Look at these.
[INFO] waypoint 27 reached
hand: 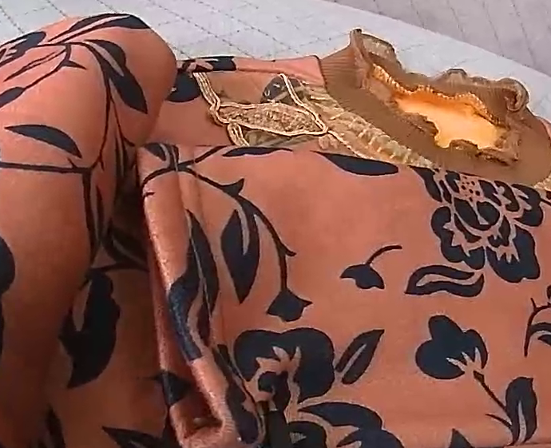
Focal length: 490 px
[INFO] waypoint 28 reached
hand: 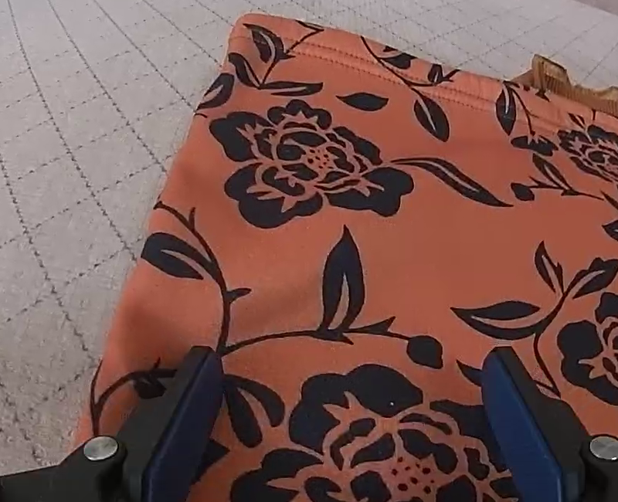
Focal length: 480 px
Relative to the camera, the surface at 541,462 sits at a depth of 7.4 cm.
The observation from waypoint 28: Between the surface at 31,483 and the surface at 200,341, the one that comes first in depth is the surface at 31,483.
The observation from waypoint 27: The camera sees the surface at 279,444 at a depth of 9.8 cm.
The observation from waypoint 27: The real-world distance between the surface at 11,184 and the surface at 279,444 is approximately 8.3 cm.
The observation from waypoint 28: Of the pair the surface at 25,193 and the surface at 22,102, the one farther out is the surface at 22,102.
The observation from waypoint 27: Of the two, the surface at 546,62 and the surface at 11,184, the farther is the surface at 546,62.
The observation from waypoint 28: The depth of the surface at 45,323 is 15.2 cm.
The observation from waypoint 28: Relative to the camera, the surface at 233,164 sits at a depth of 17.1 cm.
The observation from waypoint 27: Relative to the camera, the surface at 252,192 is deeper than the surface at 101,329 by 2.9 cm.
